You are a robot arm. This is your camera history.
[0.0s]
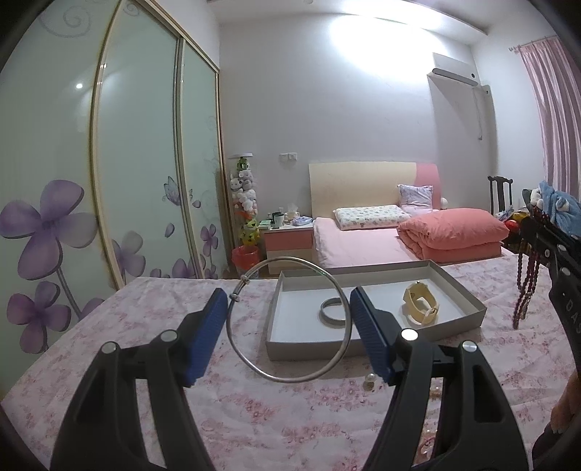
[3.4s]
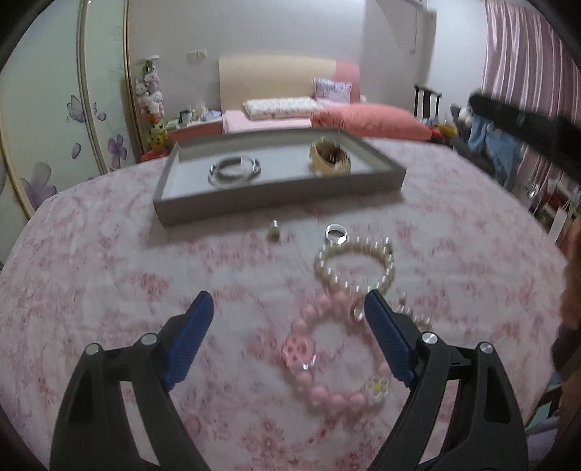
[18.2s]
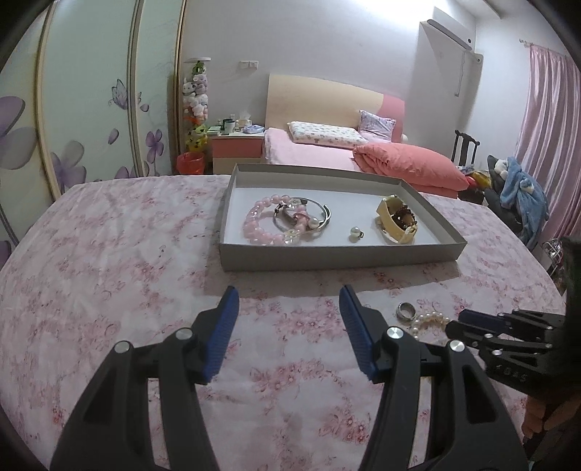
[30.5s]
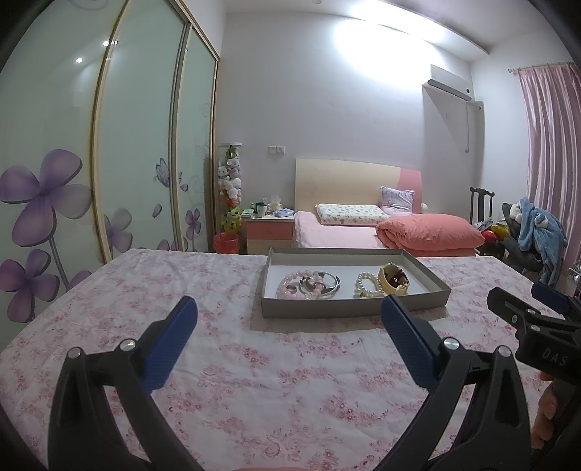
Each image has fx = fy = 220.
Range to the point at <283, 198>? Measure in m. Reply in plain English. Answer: The photo places the point at <283, 198> at a depth of 2.32 m.
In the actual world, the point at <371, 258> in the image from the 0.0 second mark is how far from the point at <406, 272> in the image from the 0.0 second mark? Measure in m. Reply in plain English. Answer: A straight line from the point at <371, 258> in the image from the 0.0 second mark to the point at <406, 272> in the image from the 0.0 second mark would be 0.88 m long.
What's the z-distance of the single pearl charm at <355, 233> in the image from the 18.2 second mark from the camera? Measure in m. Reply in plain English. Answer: The z-distance from the camera to the single pearl charm at <355, 233> in the image from the 18.2 second mark is 0.27 m.
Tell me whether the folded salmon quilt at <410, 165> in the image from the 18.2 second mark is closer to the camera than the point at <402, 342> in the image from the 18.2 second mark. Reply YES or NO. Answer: NO.
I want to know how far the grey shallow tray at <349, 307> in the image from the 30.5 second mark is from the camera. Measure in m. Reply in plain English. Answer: In camera coordinates, the grey shallow tray at <349, 307> in the image from the 30.5 second mark has a depth of 0.30 m.
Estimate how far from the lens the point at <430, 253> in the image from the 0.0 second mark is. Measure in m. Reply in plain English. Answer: The point at <430, 253> in the image from the 0.0 second mark has a depth from the camera of 1.08 m.
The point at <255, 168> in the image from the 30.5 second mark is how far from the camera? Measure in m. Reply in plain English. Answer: From the lens, the point at <255, 168> in the image from the 30.5 second mark is about 2.23 m away.
